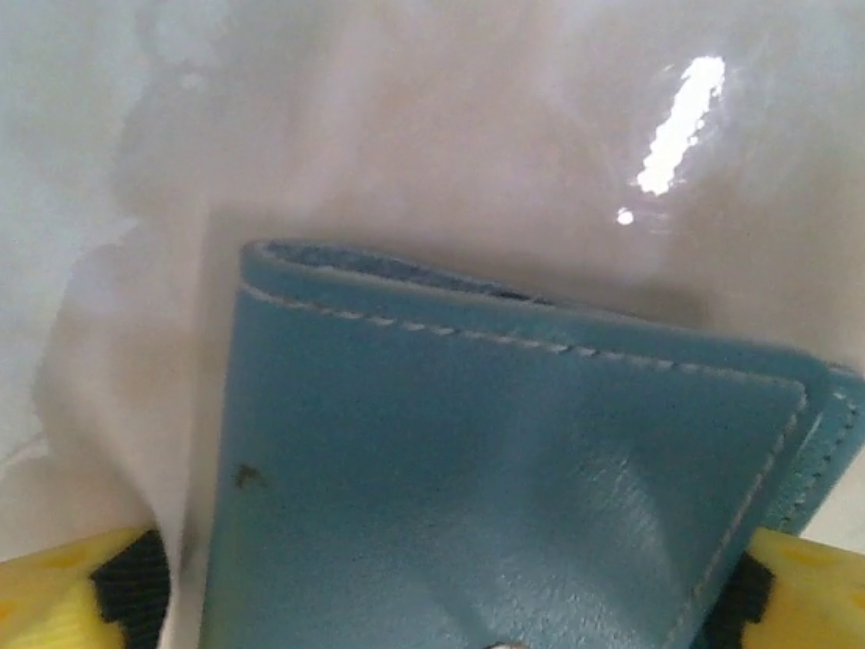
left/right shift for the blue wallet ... right 0.8cm
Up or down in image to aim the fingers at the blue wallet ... up
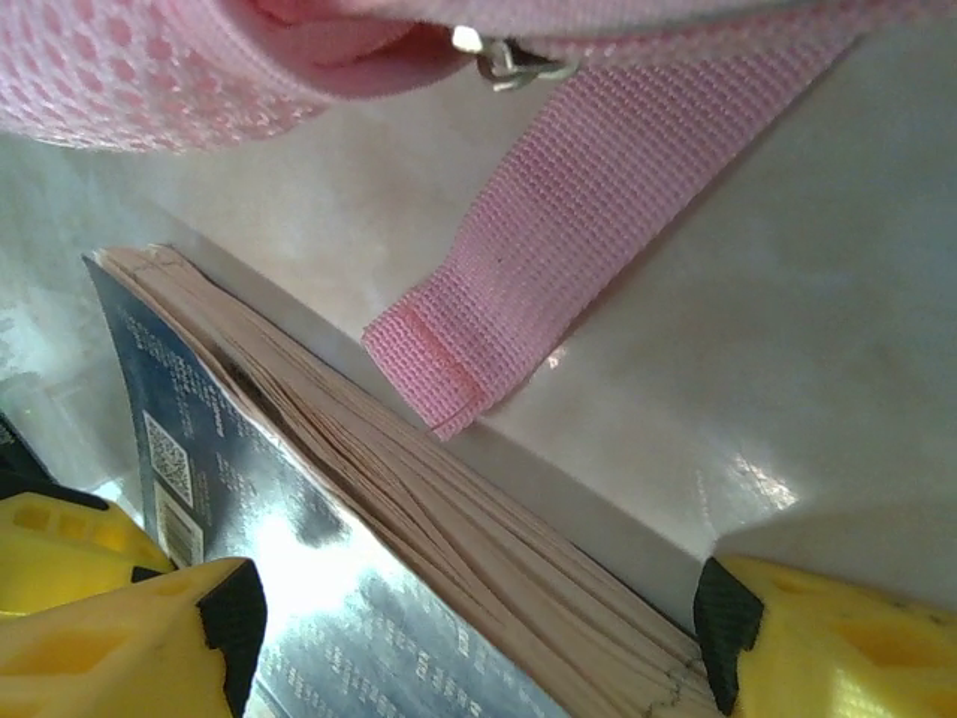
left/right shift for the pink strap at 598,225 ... right 1.7cm
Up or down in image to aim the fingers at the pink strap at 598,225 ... up
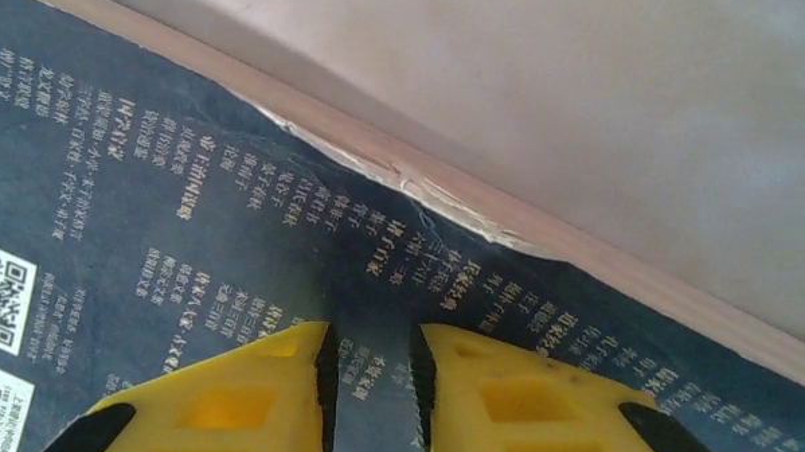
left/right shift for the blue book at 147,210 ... left 4.1cm
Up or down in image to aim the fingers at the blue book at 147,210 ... up
